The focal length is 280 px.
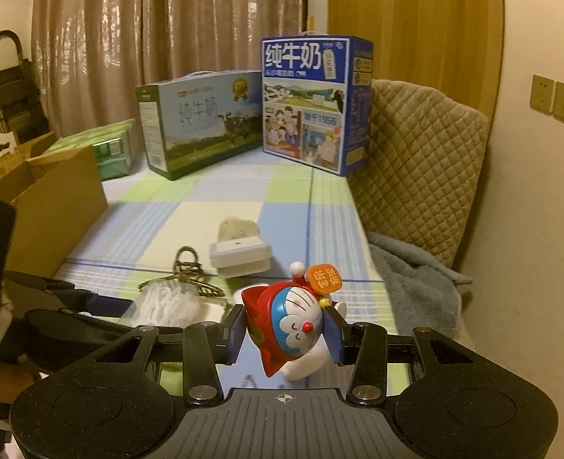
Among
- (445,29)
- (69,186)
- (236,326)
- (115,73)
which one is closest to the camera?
(236,326)

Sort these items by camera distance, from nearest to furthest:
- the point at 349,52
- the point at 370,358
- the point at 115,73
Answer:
the point at 370,358 < the point at 349,52 < the point at 115,73

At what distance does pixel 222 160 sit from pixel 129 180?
0.728 ft

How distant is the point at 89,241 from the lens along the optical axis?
377 mm

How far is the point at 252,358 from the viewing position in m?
0.23

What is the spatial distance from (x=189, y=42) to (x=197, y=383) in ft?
5.38

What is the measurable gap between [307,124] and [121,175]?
1.442 feet

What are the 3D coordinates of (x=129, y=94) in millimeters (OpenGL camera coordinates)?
(-904, 810, -1342)

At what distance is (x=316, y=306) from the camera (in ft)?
0.43

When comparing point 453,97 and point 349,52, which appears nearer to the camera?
point 349,52

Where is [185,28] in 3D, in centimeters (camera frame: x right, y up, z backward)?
(-51.9, 108.7, -114.9)

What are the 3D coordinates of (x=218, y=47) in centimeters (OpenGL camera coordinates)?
(-32.7, 94.4, -119.8)

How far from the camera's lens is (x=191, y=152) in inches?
21.72

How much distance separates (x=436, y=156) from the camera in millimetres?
606

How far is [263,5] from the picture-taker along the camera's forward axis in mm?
1071

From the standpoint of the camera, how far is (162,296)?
0.24 metres

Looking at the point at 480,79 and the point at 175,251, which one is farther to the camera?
the point at 480,79

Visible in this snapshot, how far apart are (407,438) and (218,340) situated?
0.07 meters

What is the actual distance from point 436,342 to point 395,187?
64.4cm

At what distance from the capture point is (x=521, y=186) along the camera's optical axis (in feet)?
1.66

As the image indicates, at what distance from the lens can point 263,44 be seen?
1.687 feet

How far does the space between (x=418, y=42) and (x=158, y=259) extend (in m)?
0.72

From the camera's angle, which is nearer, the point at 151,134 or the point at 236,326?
the point at 236,326
